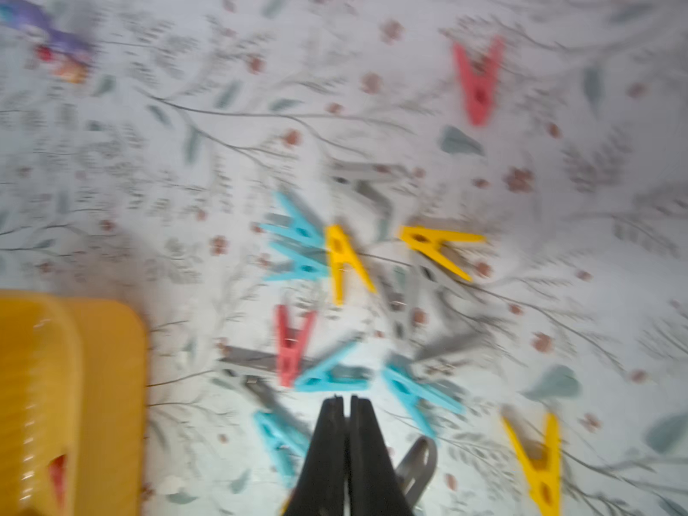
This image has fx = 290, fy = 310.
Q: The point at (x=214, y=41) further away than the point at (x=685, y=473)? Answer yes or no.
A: yes
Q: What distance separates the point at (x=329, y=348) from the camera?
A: approx. 22.2 cm
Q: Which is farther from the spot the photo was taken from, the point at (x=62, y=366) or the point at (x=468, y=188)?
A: the point at (x=62, y=366)
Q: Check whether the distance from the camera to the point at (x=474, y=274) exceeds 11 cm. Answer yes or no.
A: yes
